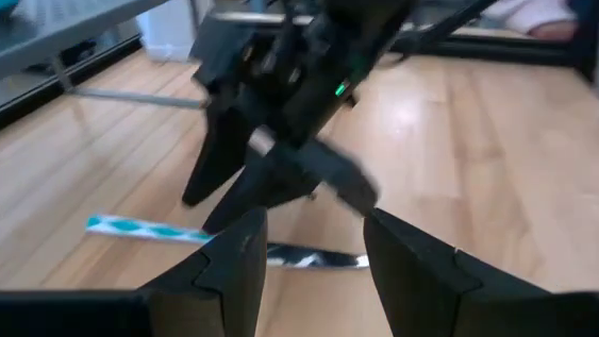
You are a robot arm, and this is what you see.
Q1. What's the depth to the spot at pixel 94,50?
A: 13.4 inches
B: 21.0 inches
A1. B

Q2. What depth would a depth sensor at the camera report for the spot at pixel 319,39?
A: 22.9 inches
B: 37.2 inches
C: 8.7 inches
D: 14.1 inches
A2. C

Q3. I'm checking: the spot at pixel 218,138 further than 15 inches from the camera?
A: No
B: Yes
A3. A

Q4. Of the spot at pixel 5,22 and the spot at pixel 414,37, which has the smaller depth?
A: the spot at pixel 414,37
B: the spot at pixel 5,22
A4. B

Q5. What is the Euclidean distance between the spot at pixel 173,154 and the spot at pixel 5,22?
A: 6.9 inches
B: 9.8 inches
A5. A

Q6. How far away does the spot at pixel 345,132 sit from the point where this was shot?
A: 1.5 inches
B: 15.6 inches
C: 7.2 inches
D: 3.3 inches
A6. B

